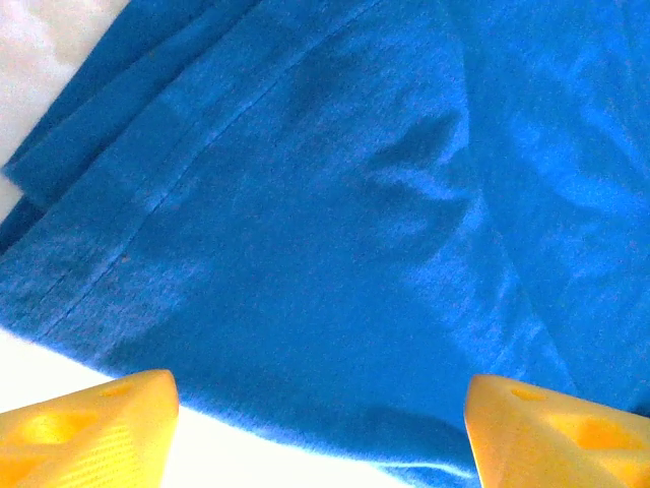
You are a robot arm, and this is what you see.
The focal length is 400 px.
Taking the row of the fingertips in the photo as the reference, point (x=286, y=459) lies below it.
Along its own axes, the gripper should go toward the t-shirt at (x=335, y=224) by 0.005 meters right and 0.019 meters up.
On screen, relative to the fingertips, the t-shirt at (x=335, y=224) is higher.
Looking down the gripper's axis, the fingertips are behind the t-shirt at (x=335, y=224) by 0.057 meters.
